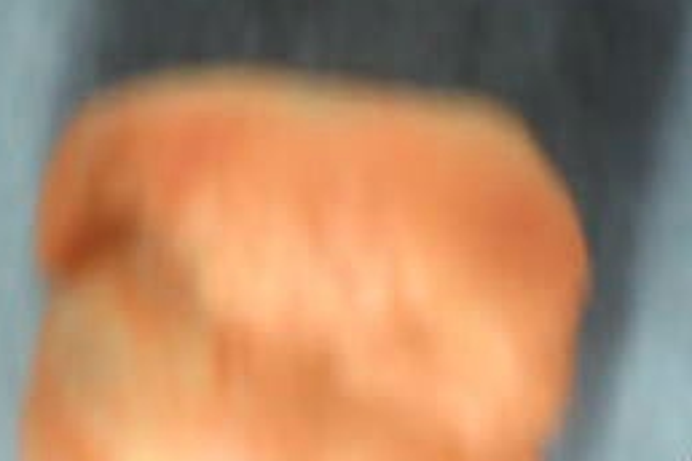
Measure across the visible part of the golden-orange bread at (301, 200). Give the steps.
True span ≈ 5.6 cm
Edges: (80, 112), (578, 312)
Span in pixels = sqrt((578 - 80)^2 + (312 - 112)^2) = 537 px
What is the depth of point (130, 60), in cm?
14.7
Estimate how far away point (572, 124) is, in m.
0.138
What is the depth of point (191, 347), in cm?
11.4
